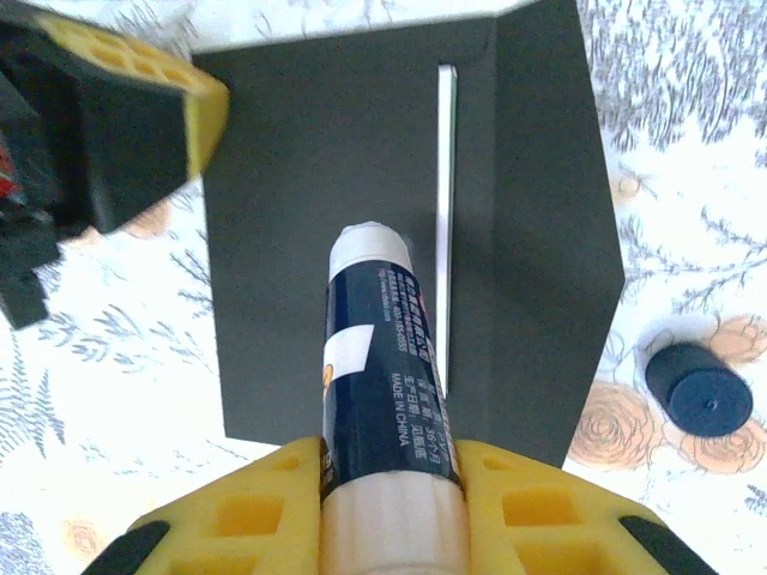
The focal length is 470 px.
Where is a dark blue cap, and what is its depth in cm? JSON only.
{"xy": [704, 398], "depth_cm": 14.8}
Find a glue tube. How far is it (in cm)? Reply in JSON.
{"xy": [396, 518], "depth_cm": 6.6}
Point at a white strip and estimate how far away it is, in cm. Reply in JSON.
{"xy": [448, 77], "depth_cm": 17.0}
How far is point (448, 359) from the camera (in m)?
0.191
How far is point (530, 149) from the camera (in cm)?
16.8
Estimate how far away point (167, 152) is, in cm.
16.2
